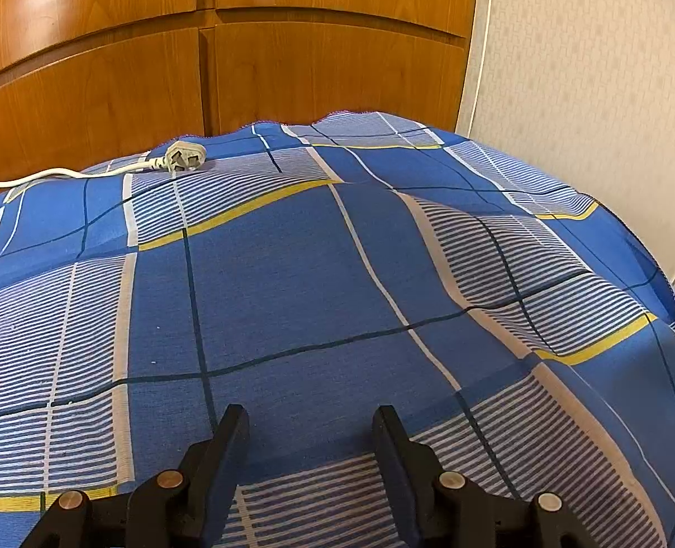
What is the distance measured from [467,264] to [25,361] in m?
0.25

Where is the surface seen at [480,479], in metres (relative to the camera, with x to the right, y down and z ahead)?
(0.054, 0.073, 0.102)

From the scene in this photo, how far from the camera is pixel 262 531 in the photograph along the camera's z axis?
3.21 inches

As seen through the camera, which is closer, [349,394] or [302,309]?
[349,394]

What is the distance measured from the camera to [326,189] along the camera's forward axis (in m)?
0.21

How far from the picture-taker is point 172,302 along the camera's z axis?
0.16 m

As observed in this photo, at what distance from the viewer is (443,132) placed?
1.336ft

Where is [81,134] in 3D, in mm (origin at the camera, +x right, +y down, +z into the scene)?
(-295, -181, 302)

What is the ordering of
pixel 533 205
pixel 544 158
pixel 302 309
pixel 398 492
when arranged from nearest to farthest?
pixel 398 492, pixel 302 309, pixel 533 205, pixel 544 158

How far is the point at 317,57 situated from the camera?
14.86 inches

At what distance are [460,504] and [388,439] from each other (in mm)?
33

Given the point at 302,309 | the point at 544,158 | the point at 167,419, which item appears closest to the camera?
the point at 167,419

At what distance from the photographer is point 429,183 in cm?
30.3

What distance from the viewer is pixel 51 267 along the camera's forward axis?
0.565 ft

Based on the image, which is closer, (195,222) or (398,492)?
(398,492)

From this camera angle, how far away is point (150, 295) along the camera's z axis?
0.16m

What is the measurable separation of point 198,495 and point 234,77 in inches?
16.60

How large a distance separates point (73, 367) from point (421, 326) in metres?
0.17

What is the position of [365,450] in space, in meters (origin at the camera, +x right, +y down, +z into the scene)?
(0.011, 0.061, 0.109)

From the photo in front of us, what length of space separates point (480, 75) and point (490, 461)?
21.73 inches

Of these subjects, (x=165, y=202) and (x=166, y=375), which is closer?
(x=166, y=375)

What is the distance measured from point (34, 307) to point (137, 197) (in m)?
0.10

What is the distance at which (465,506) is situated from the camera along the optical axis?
0.06m
